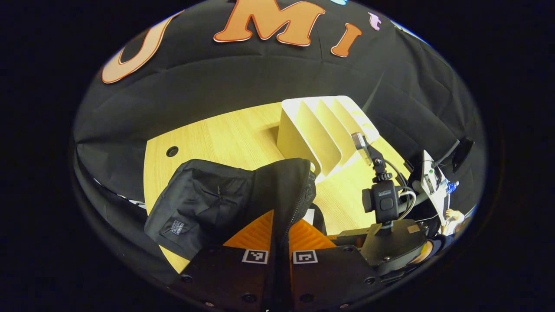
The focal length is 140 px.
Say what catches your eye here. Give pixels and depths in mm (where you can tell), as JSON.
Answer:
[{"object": "wooden table", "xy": [225, 138], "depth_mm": 525}, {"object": "stand", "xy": [386, 199]}, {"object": "cream bookshelf", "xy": [321, 130], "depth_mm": 380}, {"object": "black schoolbag", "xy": [204, 203], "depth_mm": 300}]

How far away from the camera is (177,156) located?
447 mm

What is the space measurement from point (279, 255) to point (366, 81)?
946 mm

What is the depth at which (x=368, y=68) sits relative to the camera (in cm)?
46.6

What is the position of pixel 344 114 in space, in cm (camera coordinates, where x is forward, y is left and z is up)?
(44.4, -24.9, 18.4)

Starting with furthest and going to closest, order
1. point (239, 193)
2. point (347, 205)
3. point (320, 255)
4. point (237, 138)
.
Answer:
point (237, 138)
point (347, 205)
point (239, 193)
point (320, 255)

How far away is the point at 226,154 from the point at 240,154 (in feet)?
0.169

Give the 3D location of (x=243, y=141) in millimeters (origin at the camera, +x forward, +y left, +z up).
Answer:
(523, 127, 73)

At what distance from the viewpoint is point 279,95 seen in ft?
2.060

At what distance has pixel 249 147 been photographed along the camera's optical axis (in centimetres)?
51.1

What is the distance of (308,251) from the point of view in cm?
6.6

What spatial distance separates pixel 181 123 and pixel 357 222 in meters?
0.851

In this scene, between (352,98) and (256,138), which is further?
(352,98)

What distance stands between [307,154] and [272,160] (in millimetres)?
161

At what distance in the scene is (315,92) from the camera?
66.3 centimetres

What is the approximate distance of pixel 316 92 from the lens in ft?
2.170

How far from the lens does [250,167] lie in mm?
457

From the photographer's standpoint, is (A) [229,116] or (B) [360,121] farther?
(A) [229,116]
